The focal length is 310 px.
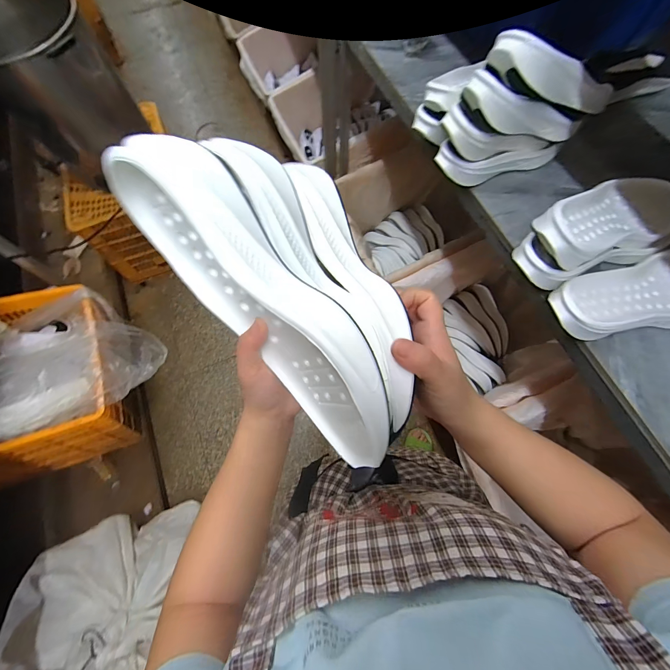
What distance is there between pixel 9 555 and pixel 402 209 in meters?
1.91

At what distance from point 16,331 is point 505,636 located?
1422 mm

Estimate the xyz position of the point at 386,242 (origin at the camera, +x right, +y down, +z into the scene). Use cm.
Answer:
(23.0, -41.1, 138.9)

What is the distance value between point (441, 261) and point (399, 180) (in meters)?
0.61

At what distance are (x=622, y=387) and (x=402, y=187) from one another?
1.23 metres

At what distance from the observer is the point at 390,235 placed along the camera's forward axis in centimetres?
139.3

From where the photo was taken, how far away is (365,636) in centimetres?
16.9

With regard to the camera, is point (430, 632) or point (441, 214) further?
point (441, 214)

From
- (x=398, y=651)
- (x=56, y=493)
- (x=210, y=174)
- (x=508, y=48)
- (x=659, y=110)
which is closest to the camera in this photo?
(x=398, y=651)

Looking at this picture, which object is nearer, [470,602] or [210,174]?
[470,602]

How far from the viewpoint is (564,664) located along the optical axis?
0.15 m

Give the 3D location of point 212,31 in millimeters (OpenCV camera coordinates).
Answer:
(-778, -1926, 1991)

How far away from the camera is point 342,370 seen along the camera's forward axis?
0.21m

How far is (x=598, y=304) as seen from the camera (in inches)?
18.20

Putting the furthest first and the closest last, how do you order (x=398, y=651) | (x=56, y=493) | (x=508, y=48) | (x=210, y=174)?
(x=56, y=493) > (x=508, y=48) > (x=210, y=174) > (x=398, y=651)

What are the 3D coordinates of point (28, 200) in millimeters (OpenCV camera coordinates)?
(-1705, -750, 1742)

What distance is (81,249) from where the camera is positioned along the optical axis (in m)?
1.63

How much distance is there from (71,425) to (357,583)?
105.2 cm

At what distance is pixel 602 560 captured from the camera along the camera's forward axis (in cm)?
25.7

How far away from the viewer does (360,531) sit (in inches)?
9.61

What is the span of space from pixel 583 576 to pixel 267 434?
0.26 m

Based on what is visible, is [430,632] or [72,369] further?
[72,369]

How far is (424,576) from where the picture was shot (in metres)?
0.20
